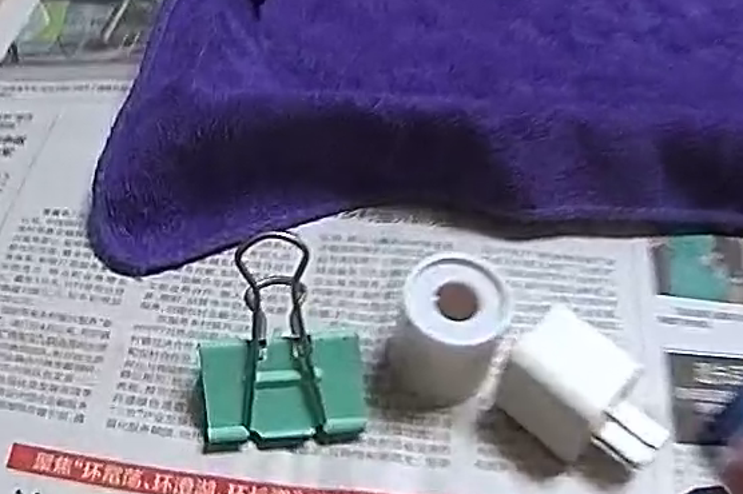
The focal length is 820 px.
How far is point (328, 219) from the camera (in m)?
0.259
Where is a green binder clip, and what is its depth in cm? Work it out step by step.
Pixel: (293, 389)
Opposite edges: (201, 344), (354, 333)
Size in the image = √((354 − 201)² + (344 − 333)²) = 153 px
True size ≈ 4.1 cm
Distance = focal length × true size ÷ size in the image = 820 × 4.1 ÷ 153 = 22.0 cm
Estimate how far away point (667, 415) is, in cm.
21.3
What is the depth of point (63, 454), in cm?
20.8
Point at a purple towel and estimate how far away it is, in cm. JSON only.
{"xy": [508, 39], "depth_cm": 31.6}
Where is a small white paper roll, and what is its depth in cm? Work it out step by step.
Pixel: (456, 303)
Opposite edges: (431, 406), (467, 257)
Size in the image = √((467 − 431)² + (406 − 257)²) = 153 px
True size ≈ 4.1 cm
Distance = focal length × true size ÷ size in the image = 820 × 4.1 ÷ 153 = 22.0 cm
